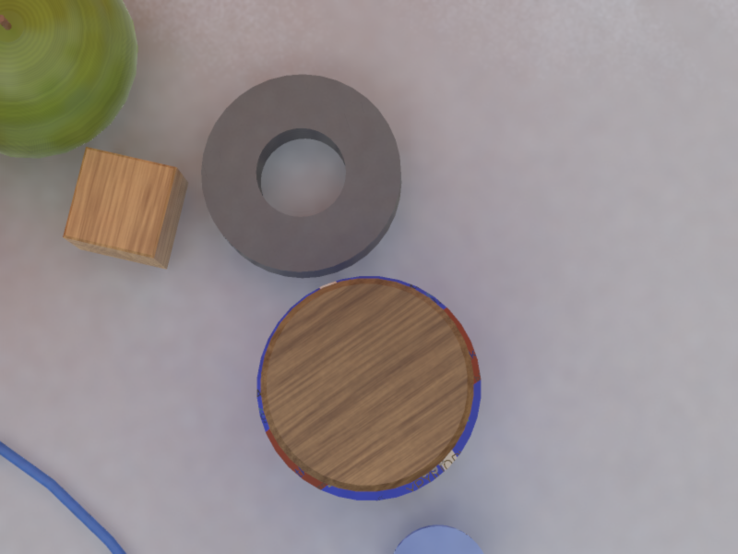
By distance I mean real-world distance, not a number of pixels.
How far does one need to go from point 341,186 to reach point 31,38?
127 millimetres

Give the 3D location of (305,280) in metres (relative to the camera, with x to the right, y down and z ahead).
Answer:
(-0.023, 0.001, 0.628)

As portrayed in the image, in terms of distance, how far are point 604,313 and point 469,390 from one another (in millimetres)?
119

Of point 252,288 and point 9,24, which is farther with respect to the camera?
point 252,288

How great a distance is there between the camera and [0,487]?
0.62m

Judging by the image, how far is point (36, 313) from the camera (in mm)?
629

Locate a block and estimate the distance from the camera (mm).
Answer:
(125, 208), 599 mm

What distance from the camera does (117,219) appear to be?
599mm

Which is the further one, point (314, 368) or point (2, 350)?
point (2, 350)

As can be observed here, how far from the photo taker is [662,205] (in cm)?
62.7

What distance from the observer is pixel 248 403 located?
62.3 centimetres

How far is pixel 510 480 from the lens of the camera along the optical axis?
61.7 cm

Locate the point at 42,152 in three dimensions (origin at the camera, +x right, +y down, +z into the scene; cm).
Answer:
(-11.3, -4.3, 59.8)

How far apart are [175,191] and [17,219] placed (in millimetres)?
65

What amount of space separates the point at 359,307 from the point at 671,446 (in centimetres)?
15.4

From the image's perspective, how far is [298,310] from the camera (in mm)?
524

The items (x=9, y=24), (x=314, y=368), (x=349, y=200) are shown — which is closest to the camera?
(x=314, y=368)

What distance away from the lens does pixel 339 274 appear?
62.8cm
